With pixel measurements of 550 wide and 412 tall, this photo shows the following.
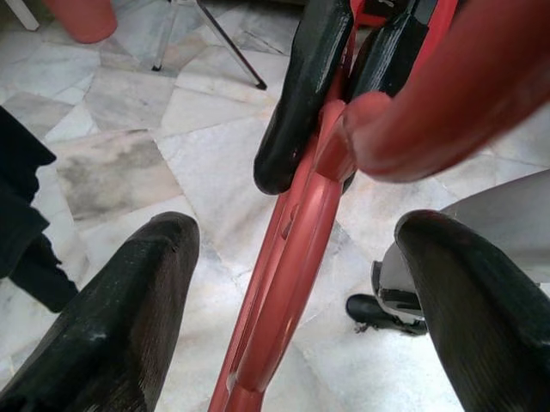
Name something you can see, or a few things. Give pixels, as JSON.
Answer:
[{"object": "hanger", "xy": [292, 249]}]

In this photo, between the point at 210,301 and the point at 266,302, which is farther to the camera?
the point at 210,301

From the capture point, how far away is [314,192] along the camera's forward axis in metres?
0.085

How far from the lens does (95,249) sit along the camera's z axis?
0.977m

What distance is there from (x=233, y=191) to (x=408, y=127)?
960 mm

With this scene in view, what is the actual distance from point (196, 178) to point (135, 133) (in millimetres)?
296

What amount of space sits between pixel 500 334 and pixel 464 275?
0.043ft

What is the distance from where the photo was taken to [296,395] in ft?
2.502

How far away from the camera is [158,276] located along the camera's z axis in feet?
0.224

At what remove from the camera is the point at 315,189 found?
85 mm

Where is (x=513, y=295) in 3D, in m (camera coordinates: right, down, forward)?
(0.041, 0.016, 0.062)

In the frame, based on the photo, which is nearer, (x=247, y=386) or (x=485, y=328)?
(x=485, y=328)

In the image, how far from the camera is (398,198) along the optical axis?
96.6 cm

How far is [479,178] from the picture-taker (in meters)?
0.985

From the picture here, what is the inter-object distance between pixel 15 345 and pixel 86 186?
0.460 metres

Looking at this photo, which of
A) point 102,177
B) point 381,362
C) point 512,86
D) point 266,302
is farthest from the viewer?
point 102,177

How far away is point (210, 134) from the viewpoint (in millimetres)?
1118

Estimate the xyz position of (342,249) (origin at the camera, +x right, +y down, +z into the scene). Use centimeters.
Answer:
(16.6, 10.8, 90.5)
